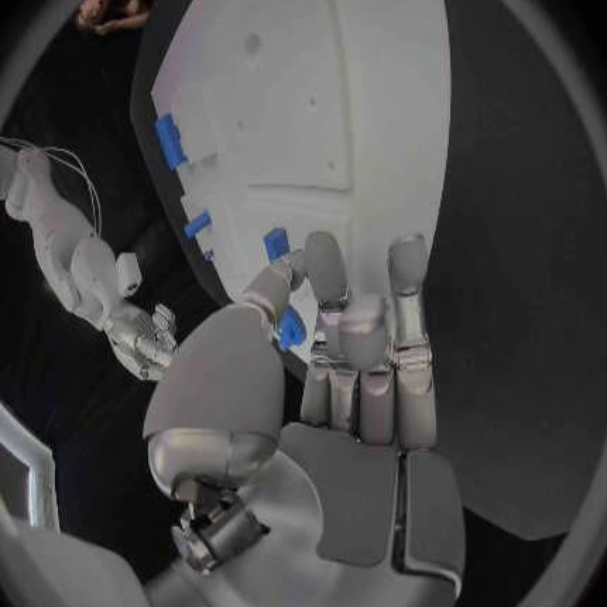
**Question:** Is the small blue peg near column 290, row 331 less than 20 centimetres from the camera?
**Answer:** No

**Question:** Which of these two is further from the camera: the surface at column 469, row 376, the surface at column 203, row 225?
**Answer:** surface at column 203, row 225

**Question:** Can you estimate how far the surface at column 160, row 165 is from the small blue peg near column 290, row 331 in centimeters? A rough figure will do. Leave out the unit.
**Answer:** 44

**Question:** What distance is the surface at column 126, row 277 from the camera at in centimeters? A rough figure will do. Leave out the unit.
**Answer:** 22

